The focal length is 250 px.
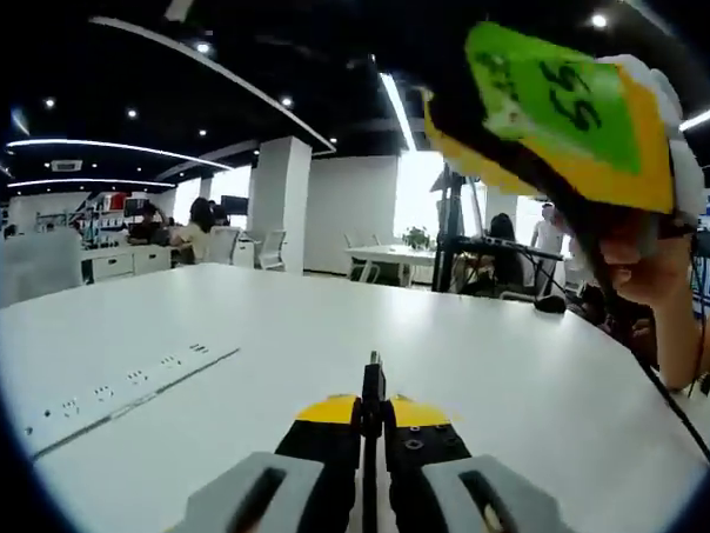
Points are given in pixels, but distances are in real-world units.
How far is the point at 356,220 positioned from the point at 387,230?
66.6 centimetres

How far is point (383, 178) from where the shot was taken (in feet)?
15.74

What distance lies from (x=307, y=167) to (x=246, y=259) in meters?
2.42

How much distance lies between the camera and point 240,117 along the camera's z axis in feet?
10.96

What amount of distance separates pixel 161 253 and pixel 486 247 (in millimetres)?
2321

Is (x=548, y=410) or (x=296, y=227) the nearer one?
(x=548, y=410)

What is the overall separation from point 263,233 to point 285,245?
0.45 m

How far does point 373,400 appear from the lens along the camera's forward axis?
10.4 cm

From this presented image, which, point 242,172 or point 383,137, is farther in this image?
point 242,172

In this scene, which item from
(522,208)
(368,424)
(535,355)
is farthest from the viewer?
(522,208)

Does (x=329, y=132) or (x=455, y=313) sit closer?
(x=455, y=313)

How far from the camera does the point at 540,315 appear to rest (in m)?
0.41

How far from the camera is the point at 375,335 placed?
0.32 m

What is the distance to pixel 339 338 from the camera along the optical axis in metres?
0.31

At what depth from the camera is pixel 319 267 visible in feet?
17.58

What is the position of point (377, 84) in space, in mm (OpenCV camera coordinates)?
(262, -2409, 2613)

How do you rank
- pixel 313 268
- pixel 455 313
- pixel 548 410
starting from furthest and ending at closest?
pixel 313 268
pixel 455 313
pixel 548 410

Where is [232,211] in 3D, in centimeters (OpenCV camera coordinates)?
(-220.3, -100.0, 397.8)

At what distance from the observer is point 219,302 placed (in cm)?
40.2

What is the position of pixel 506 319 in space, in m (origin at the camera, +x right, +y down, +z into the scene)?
(0.283, 0.098, 0.397)

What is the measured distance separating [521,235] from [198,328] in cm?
502.4

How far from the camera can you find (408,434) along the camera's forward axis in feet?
0.22

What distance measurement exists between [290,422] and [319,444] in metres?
0.10
